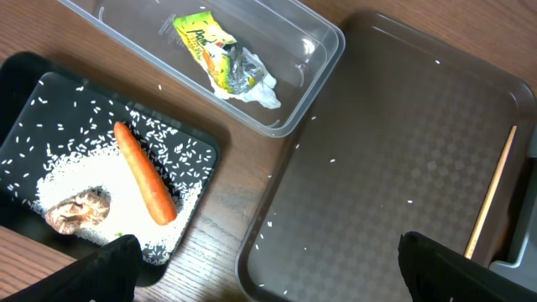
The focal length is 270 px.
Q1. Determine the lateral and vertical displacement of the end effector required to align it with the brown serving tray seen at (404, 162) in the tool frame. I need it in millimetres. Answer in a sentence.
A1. The sideways and vertical offset from the gripper's axis to the brown serving tray seen at (404, 162) is 179 millimetres right and 101 millimetres down.

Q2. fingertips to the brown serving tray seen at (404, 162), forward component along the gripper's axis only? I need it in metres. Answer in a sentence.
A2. To be level with the brown serving tray seen at (404, 162), the gripper must still advance 0.251 metres.

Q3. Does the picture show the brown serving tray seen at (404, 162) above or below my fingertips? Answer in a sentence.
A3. In the picture, the brown serving tray seen at (404, 162) is above the fingertips.

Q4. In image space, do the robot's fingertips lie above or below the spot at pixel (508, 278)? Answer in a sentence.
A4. In the picture, the robot's fingertips are above the spot at pixel (508, 278).

